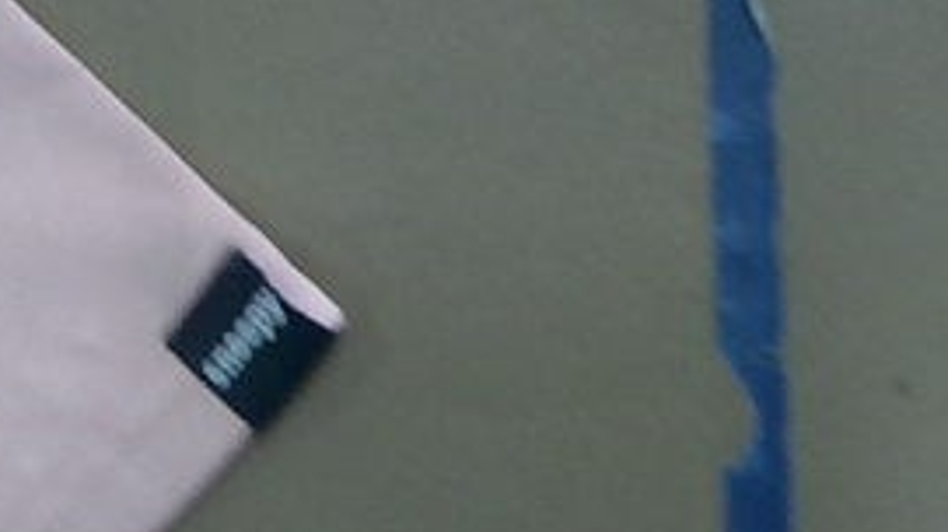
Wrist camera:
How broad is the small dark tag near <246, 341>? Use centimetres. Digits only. 2.0
